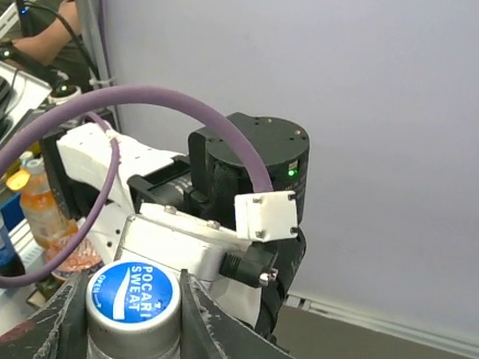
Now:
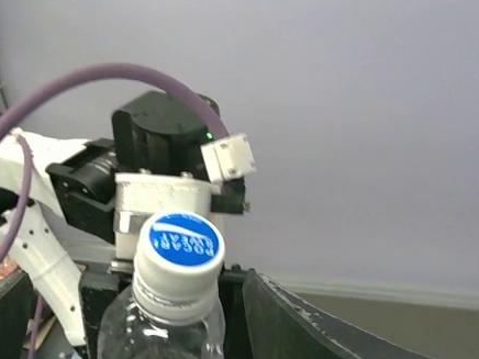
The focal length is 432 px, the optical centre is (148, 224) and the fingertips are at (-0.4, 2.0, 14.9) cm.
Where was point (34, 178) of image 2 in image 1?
[117, 185]
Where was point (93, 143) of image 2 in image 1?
[182, 158]
